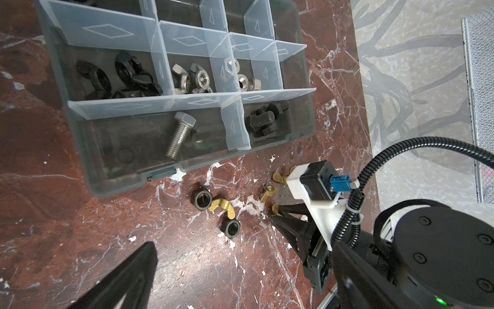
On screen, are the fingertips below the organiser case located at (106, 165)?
Yes.
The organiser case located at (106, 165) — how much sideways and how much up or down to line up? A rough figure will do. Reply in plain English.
Go 5 inches left and 0 inches up.
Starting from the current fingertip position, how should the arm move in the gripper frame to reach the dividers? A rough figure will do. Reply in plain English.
Travel 2 inches left, 4 inches up and 6 inches forward.
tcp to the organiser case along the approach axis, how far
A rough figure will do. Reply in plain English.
4 inches ahead.
